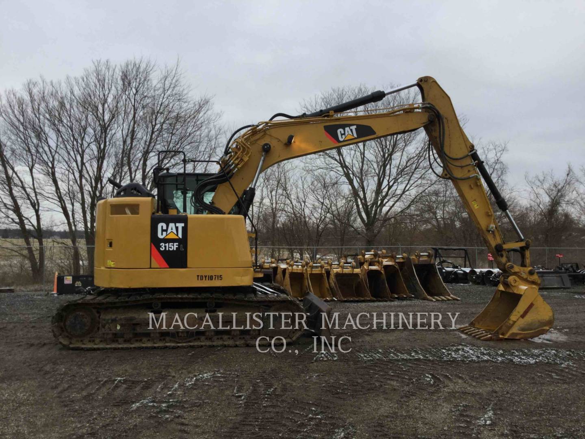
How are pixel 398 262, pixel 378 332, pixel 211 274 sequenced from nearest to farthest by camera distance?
pixel 211 274 < pixel 378 332 < pixel 398 262

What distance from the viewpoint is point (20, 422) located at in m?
4.06

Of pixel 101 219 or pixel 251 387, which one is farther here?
pixel 101 219

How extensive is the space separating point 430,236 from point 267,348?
24740 millimetres

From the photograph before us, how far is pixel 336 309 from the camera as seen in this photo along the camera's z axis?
10688 mm

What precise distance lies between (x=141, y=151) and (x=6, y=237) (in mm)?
6488

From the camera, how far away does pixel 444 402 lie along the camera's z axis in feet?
14.9

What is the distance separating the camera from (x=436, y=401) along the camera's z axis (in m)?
4.56

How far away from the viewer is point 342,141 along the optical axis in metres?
7.62

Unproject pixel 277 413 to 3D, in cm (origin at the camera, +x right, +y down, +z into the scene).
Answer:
(-15, 186, 425)

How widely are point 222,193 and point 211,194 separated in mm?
195

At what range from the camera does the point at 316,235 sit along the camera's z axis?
26797 mm

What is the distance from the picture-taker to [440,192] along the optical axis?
25406mm

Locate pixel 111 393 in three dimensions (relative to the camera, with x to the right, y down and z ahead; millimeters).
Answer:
(-1951, 1877, 4785)

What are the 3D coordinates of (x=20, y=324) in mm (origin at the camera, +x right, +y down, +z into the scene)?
(-5353, 2059, 8734)

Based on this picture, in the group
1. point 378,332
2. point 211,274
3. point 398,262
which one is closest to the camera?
point 211,274

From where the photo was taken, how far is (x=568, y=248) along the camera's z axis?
2266 centimetres

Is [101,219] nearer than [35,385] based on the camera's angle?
No

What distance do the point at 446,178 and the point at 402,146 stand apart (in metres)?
17.8

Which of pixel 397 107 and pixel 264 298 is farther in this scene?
pixel 397 107

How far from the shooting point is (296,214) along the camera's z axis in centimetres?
2688

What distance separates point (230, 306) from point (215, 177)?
207 cm

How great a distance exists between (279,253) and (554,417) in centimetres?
1956
